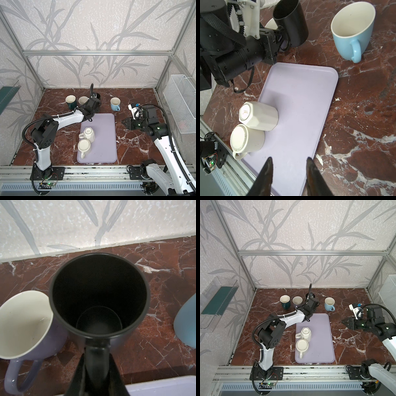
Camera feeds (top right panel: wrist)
The gripper is lined up with the black mug located at 292,28 once it moves 1.0 centimeters right and 11.4 centimeters up.
The camera is separated from the black mug located at 292,28 by 30.5 centimeters.
